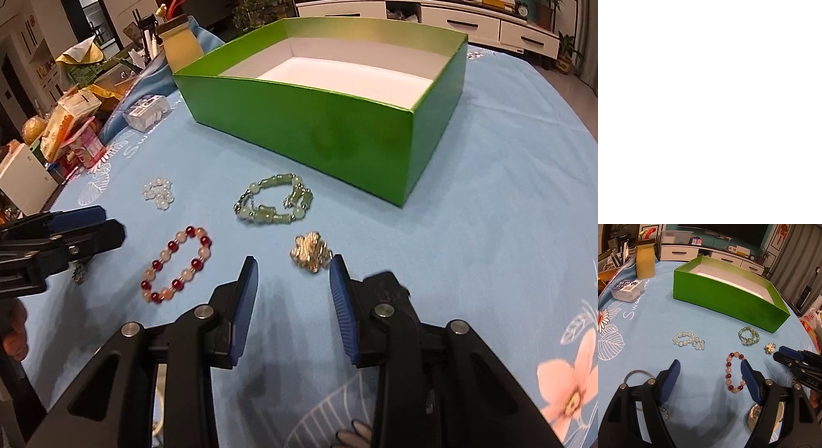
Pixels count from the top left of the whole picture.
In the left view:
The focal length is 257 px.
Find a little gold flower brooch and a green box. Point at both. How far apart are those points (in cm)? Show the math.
Little gold flower brooch: at (311, 252), depth ≈ 14.1 cm
Green box: at (324, 136), depth ≈ 16.1 cm
Gap in the image plane ≈ 7.1 cm
Depth gap = 16.1 − 14.1 = 2.0 cm
Distance = √(gap in the image plane² + depth gap²) = √(7.1² + 2.0²) = 7.4 cm
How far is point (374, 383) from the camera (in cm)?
9.7
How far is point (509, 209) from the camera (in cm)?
13.5
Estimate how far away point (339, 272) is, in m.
0.105
